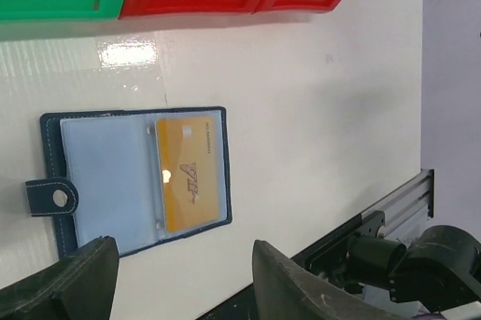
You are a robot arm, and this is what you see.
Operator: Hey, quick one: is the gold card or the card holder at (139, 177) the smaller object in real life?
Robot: gold card
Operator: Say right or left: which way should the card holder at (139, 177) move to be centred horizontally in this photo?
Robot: right
